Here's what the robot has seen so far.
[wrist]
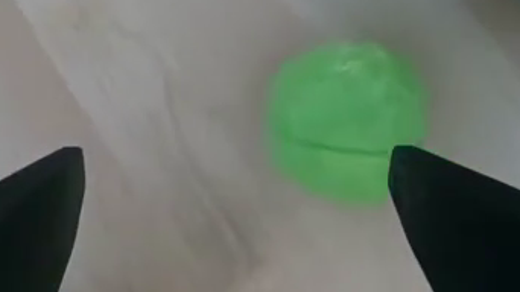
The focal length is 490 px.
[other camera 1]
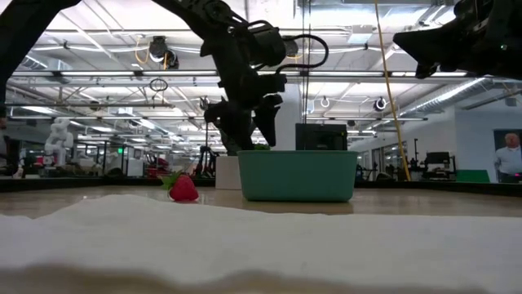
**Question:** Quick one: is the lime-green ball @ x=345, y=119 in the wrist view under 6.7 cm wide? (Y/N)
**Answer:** Y

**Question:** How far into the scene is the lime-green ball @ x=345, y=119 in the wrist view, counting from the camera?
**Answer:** 13.6 cm

